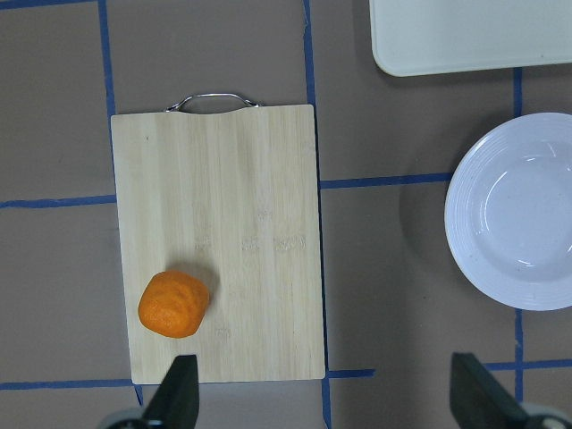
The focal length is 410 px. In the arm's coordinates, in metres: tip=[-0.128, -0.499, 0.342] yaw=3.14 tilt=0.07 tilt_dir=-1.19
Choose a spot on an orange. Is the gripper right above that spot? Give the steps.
Orange: at (173, 303)
Where the gripper would land: (309, 251)
Offset right in the picture ≈ -0.144 m
Offset up in the picture ≈ -0.044 m
Picture right, in the arm's axes = (cos(yaw), sin(yaw)) = (cos(3.14), sin(3.14)) = (-1.000, 0.002)
Picture up, in the arm's axes = (-sin(yaw), cos(yaw)) = (-0.002, -1.000)
Move = offset right · picture right + offset up · picture up = -0.144 · (-1.000, 0.002) + (-0.044) · (-0.002, -1.000) = (0.144, 0.044) m
New position = tip + move = (-0.128, -0.499) + (0.144, 0.044) = (0.016, -0.455) m
Distance to move = √(0.144² + 0.044²) = 0.151 m
Lined up (within 0.02 m)? 0.151 ≥ 0.02, so no
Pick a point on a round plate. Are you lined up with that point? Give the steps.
Round plate: at (509, 194)
Where the gripper would land: (309, 251)
Offset right in the picture ≈ 0.240 m
Offset up in the picture ≈ 0.063 m
Picture right, in the arm's axes = (cos(yaw), sin(yaw)) = (cos(3.14), sin(3.14)) = (-1.000, 0.002)
Picture up, in the arm's axes = (-sin(yaw), cos(yaw)) = (-0.002, -1.000)
Move = offset right · picture right + offset up · picture up = 0.240 · (-1.000, 0.002) + 0.063 · (-0.002, -1.000) = (-0.240, -0.063) m
New position = tip + move = (-0.128, -0.499) + (-0.240, -0.063) = (-0.368, -0.562) m
Distance to move = √((-0.240)² + (-0.063)²) = 0.248 m
Lined up (within 0.02 m)? 0.248 ≥ 0.02, so no
